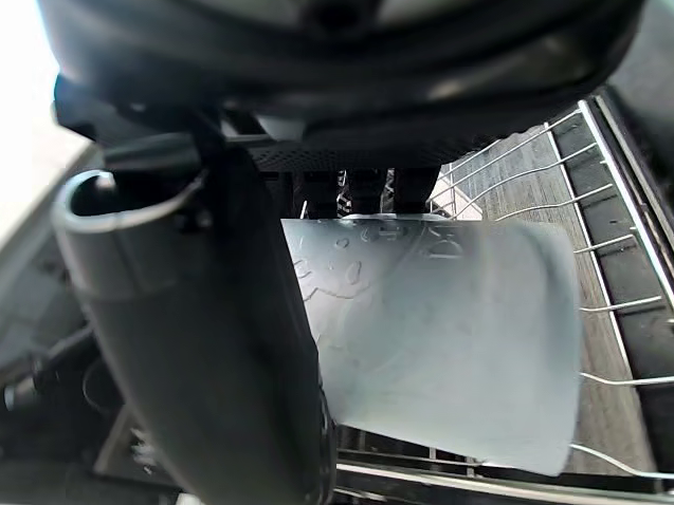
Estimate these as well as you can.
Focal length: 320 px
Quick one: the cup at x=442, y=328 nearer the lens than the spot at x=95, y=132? No.
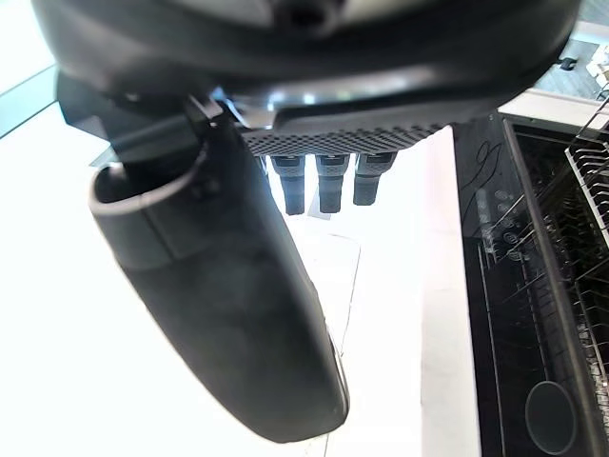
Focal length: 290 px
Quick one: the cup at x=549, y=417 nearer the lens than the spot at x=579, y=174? Yes.
